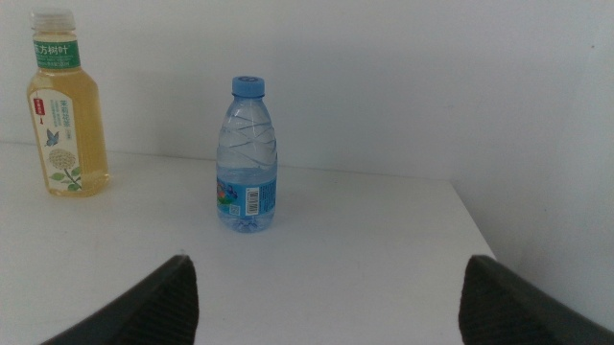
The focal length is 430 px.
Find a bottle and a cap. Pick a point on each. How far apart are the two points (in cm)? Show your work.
Bottle: at (246, 166), depth ≈ 44.7 cm
Cap: at (247, 85), depth ≈ 42.3 cm
Difference across the image ≈ 7.8 cm
Depth difference = 44.7 - 42.3 = 2.4 cm
Total distance = sqrt(difference across the image^2 + depth difference^2) = sqrt(7.8^2 + 2.4^2) = 8.2 cm
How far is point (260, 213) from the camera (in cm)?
47.5
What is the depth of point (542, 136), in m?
0.63
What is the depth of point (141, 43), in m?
0.59
